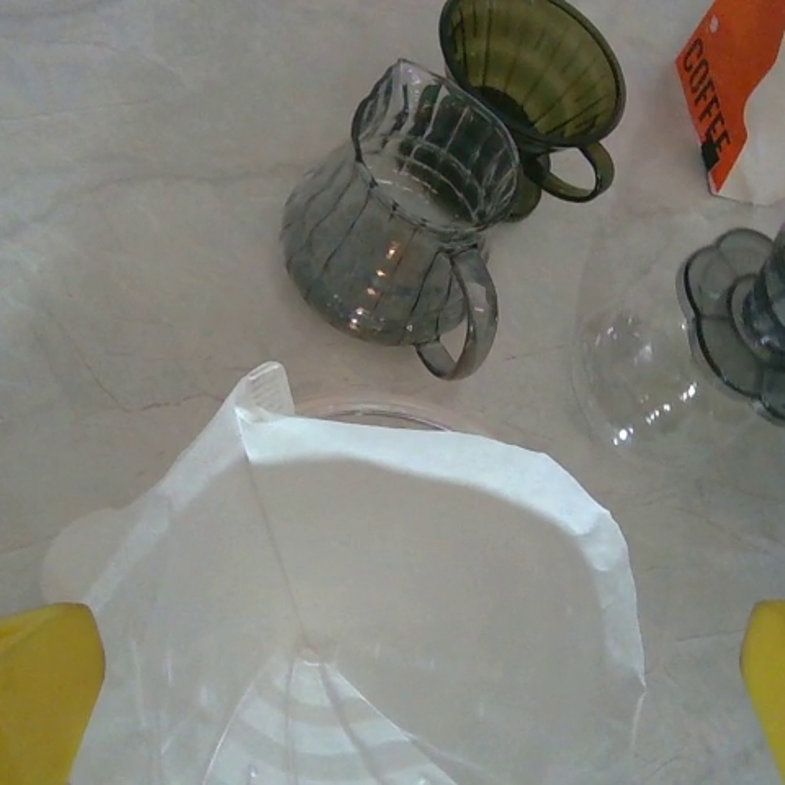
From the viewpoint of someone standing in front of the camera but facing away from the lens, on which side, right or left, does the white paper coffee filter at (427, 555) sit relative to the translucent ribbed dripper at (305, 728)?
Answer:
right
Cutting a strip off one side of this photo to lose the white paper coffee filter at (427, 555) but keep the translucent ribbed dripper at (305, 728), which side should I cut, left or right?
Answer:
right
